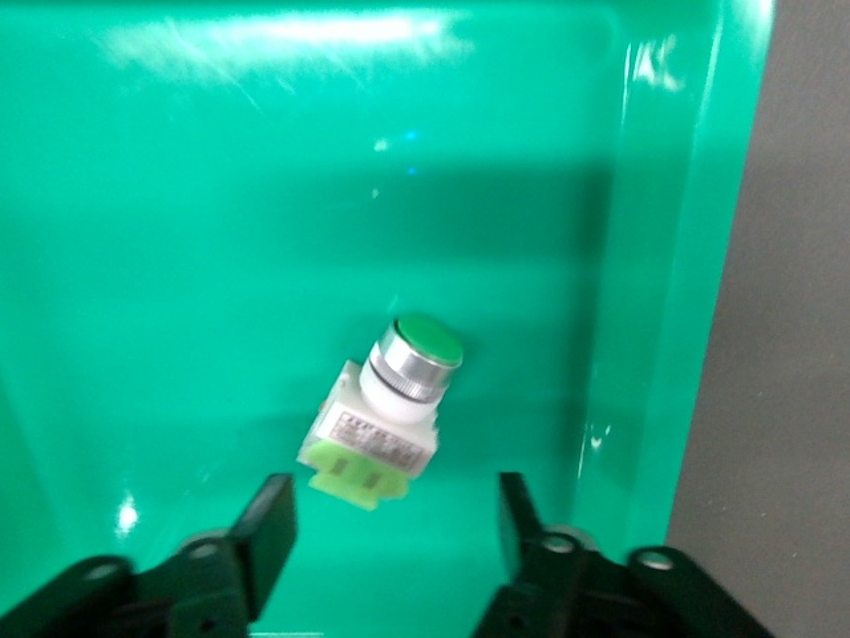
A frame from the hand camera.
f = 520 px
up or down in the picture so the gripper points at the button at column 384, row 412
Answer in a sentence.
In the wrist camera frame, the gripper points at the button at column 384, row 412 by going up.
Depth estimate for the button at column 384, row 412, please. Give it in inches. Round it. Answer in a sentence.
The button at column 384, row 412 has a depth from the camera of 6 inches.
